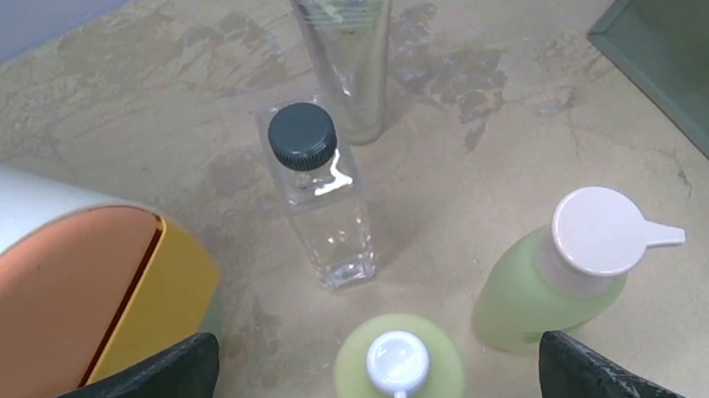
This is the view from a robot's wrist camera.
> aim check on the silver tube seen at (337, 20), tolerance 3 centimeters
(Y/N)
N.
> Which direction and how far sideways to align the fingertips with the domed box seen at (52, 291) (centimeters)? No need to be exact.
Left 13 centimeters.
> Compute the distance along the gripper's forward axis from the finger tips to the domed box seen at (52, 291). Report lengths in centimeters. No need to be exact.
5 centimeters.
